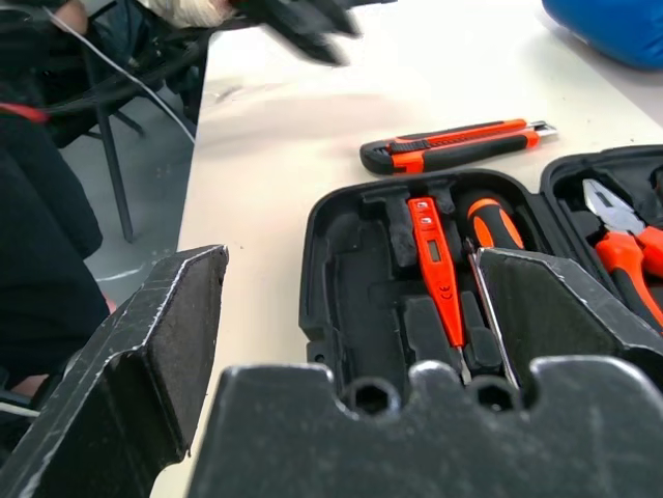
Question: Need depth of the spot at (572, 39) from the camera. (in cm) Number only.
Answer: 43.0

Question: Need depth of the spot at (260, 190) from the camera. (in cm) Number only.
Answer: 33.5

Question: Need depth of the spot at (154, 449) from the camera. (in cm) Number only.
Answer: 6.4

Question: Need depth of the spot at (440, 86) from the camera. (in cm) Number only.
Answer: 40.1

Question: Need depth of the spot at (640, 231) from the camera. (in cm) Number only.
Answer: 23.4

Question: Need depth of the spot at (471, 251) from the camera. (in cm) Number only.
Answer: 24.5

